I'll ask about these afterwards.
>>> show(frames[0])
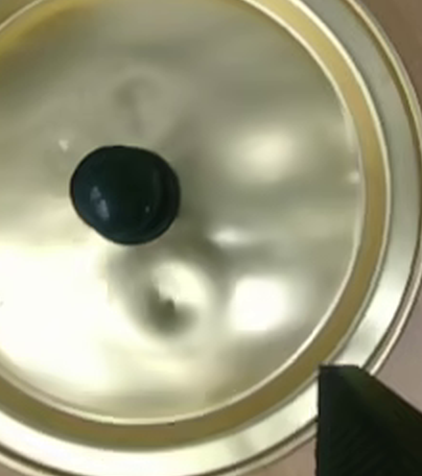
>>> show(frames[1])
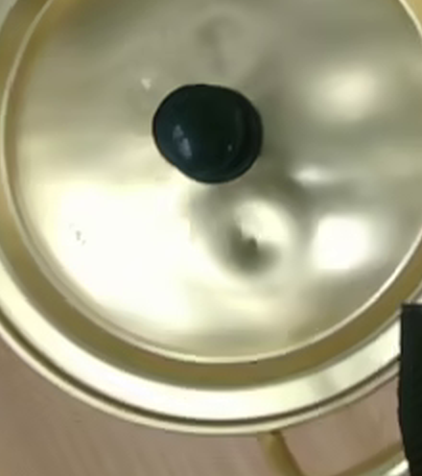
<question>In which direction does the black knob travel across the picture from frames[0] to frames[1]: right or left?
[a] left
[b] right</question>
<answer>[b]</answer>
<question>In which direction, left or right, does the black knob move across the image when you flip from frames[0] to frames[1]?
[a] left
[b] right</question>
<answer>[b]</answer>
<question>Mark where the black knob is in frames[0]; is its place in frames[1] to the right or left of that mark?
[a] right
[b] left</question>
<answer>[a]</answer>
